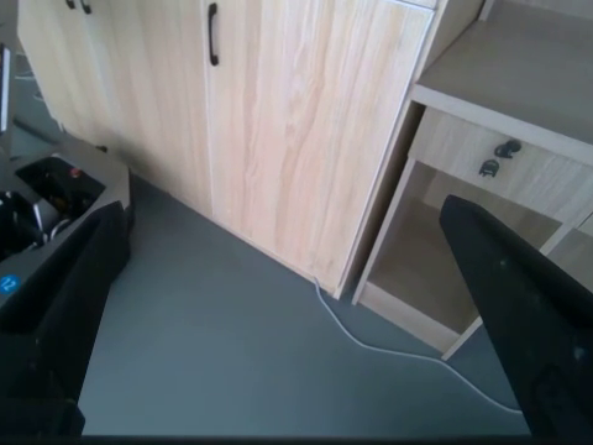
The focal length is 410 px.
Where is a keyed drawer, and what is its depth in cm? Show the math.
Location: (533, 177)
Endpoints: (504, 196), (523, 144)
Size in the image = √((523 − 504)² + (196 − 144)²) = 55 px
Real size ≈ 8.8 cm
Distance = focal length × real size / size in the image = 410 × 8.8 / 55 = 65.6 cm
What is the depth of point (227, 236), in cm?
123.8
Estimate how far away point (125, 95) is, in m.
1.093
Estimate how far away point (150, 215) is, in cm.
128.1
